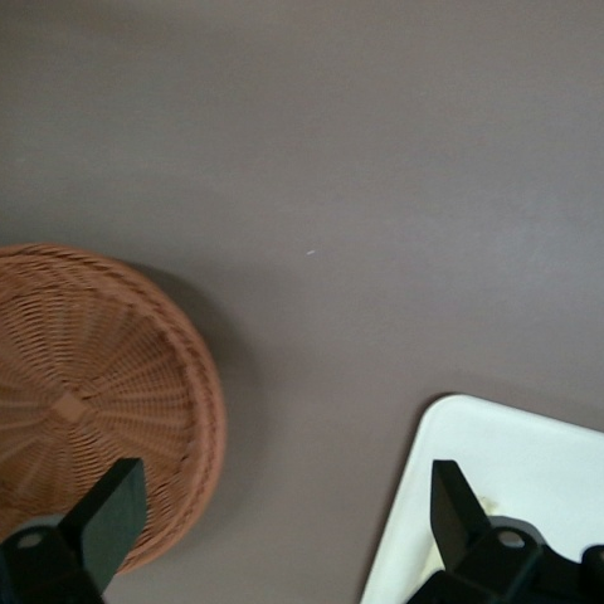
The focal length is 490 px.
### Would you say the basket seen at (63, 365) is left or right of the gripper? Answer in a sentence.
Relative to my fingers, the basket seen at (63, 365) is on my left.

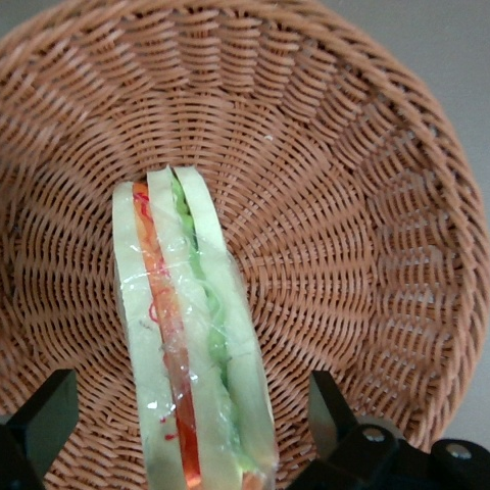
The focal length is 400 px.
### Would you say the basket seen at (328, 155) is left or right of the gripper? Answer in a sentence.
Relative to my fingers, the basket seen at (328, 155) is on my right.

